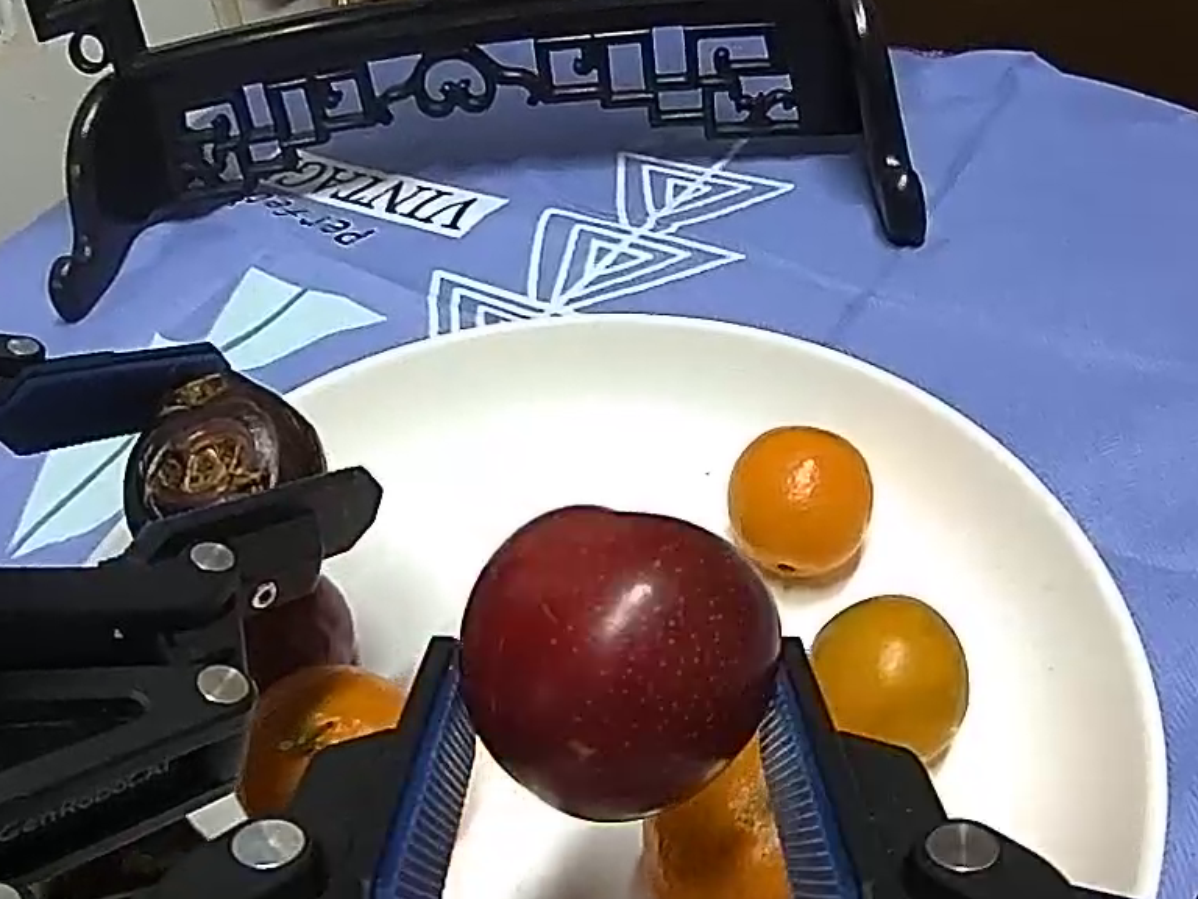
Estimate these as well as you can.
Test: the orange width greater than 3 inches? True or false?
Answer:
False.
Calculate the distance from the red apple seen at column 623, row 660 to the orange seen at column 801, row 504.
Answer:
5.1 inches.
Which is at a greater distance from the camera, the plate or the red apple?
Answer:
The plate.
